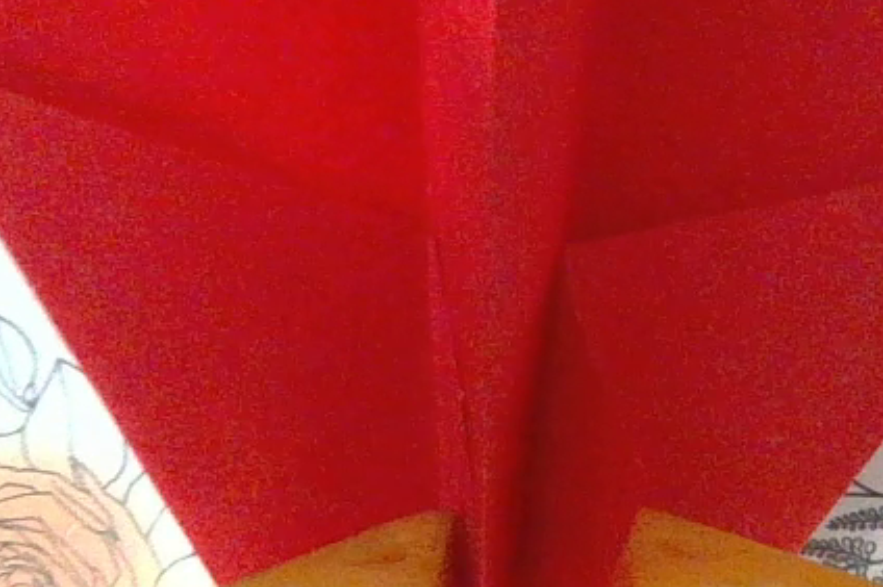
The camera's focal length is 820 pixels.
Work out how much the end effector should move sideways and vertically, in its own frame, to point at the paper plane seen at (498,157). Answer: Left 0.1 inches; up 1.6 inches
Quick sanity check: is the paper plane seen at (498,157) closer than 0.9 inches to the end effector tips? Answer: No
